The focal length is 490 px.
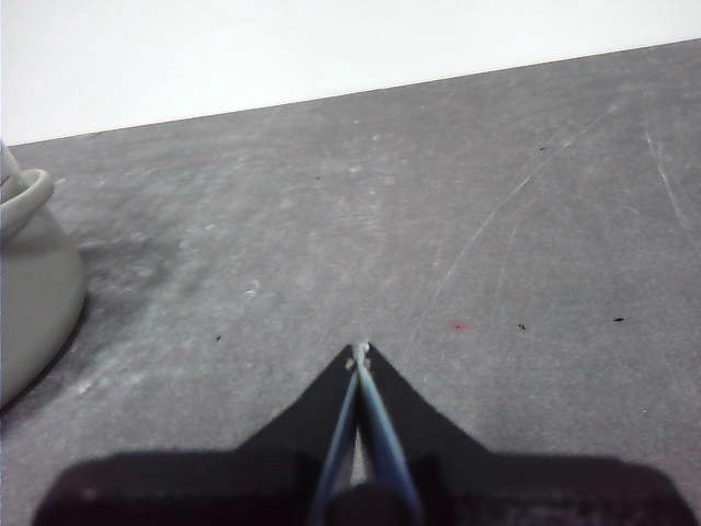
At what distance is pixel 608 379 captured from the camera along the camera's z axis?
0.823 feet

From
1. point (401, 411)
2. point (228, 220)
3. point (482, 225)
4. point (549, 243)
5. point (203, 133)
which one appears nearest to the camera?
point (401, 411)

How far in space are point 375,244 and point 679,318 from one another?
0.682 ft

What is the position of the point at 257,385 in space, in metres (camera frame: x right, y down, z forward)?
(-0.060, 0.073, 0.293)

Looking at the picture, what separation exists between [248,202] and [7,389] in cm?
26.6

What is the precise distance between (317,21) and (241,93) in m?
0.161

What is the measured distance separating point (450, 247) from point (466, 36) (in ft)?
1.454

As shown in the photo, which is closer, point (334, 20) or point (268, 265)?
point (268, 265)

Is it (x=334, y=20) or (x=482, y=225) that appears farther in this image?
(x=334, y=20)

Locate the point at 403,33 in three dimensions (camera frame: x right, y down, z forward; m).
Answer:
(0.062, -0.319, 0.694)

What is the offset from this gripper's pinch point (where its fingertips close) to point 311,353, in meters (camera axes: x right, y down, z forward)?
(-0.029, 0.031, 0.172)

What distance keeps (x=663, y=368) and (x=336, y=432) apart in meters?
0.228

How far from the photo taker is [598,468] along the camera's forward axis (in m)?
0.056

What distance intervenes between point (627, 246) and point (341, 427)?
306mm

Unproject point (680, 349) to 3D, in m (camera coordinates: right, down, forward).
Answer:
(0.167, 0.046, 0.258)

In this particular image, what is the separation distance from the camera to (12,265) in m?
0.290

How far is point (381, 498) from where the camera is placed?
8.5 cm

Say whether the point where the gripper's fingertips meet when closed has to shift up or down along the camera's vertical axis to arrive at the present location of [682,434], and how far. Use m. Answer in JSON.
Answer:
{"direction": "down", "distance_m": 0.051}

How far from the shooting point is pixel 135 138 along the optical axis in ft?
2.460

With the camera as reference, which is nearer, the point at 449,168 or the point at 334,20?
the point at 449,168

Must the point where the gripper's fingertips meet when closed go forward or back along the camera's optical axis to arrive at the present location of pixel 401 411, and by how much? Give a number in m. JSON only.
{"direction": "back", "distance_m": 0.042}

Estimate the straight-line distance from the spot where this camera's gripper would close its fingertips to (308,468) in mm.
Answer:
70

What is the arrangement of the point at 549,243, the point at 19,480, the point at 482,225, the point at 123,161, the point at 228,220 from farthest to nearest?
the point at 123,161 → the point at 228,220 → the point at 482,225 → the point at 549,243 → the point at 19,480

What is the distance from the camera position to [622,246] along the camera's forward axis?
1.097ft

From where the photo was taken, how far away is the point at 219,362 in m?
0.315

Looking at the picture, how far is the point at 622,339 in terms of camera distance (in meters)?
0.270

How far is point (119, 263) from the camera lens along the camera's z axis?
44.2 centimetres
